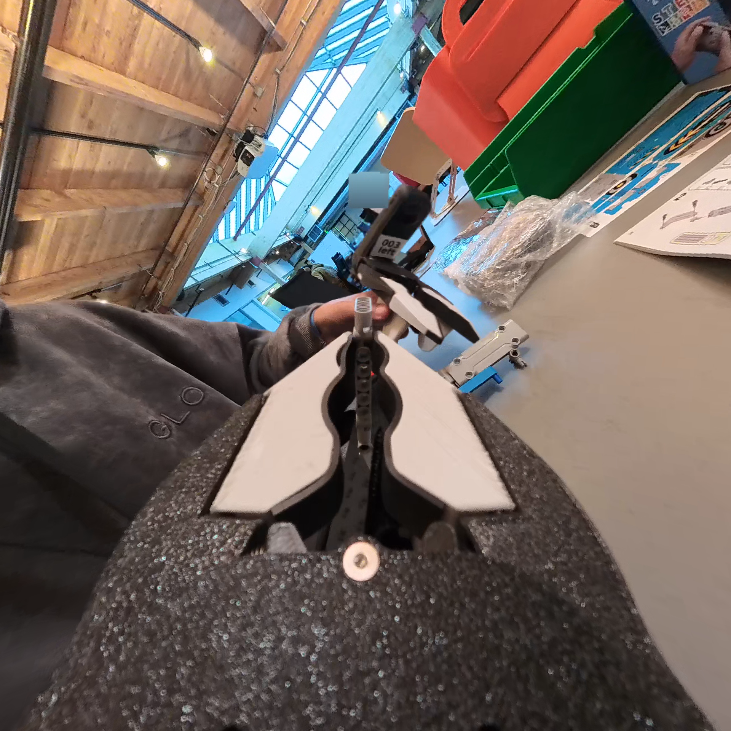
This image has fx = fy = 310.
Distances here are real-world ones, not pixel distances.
The distance of pixel [532, 334] from pixel [45, 155] is about 4426 mm.
The camera sees pixel [45, 155] at a depth of 2814 mm.
The scene depth at pixel [658, 578] is 120 mm.
The distance between the camera and pixel [37, 264] comes out to 3425 mm.
